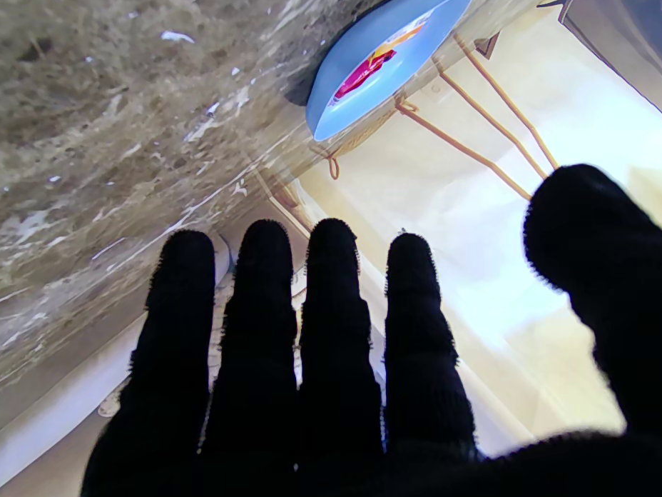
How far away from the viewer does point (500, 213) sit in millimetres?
591

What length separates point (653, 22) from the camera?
2.413 ft

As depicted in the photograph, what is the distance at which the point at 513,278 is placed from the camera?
1.873 feet

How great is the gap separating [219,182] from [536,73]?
0.613 m

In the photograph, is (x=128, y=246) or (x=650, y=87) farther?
(x=650, y=87)

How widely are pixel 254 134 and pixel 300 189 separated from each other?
293 millimetres

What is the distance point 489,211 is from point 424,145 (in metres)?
0.140

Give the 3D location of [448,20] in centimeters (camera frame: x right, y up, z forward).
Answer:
(9.0, 17.6, 30.1)

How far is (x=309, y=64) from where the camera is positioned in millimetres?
232

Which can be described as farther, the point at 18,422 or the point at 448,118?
the point at 448,118

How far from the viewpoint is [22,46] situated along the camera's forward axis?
98 mm

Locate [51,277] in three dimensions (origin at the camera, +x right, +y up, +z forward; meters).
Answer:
(-0.179, -0.018, 0.242)

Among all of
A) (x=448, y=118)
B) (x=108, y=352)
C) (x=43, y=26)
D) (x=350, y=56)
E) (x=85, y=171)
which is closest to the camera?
(x=43, y=26)

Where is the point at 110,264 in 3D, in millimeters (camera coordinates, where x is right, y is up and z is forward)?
(-174, -12, 301)

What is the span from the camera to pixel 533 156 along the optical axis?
0.621 metres

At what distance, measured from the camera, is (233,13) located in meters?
0.145

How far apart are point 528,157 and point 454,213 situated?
161 millimetres

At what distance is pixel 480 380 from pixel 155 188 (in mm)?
473

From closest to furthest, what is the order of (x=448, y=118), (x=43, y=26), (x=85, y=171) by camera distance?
(x=43, y=26)
(x=85, y=171)
(x=448, y=118)

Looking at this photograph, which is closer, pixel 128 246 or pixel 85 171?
pixel 85 171

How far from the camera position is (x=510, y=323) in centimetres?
55.5

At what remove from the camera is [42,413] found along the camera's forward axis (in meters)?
0.434

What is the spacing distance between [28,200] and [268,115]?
0.490 ft
